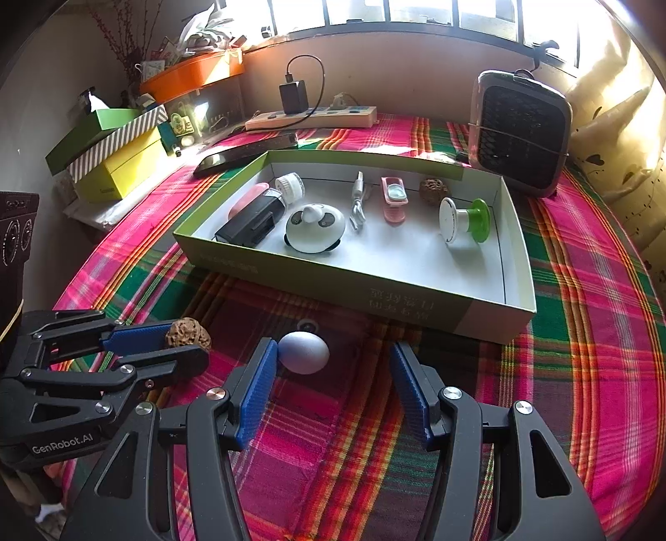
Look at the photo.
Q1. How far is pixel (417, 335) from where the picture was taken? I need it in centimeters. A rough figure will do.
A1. about 14 centimeters

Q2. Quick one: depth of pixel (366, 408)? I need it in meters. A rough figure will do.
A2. about 0.11 meters

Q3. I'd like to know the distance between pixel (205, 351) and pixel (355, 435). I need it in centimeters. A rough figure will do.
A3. about 9 centimeters

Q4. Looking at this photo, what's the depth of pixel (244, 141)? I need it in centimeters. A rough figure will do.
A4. about 41 centimeters

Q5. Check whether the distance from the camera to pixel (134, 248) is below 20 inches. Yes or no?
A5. yes

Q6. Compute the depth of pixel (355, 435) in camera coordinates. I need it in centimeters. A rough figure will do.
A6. about 11 centimeters

